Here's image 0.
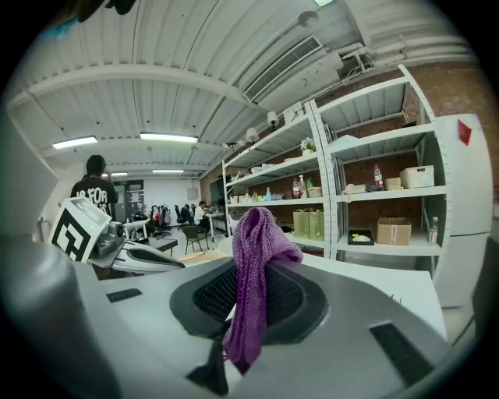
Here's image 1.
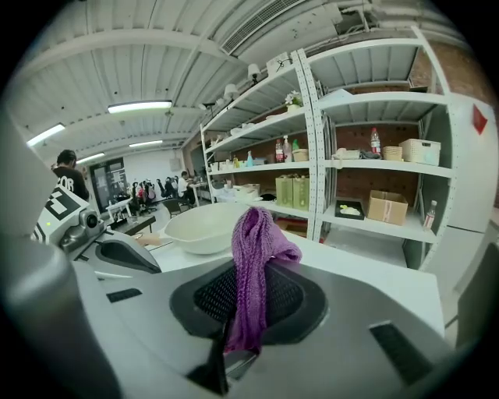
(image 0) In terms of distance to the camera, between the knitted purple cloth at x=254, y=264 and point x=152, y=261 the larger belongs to point x=152, y=261.
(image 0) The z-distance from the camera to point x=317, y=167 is 1.49 meters.
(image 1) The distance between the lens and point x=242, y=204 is 0.49 meters.
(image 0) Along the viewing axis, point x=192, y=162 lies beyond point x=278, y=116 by 2.68 meters.
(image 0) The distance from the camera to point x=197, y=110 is 1.87 meters.
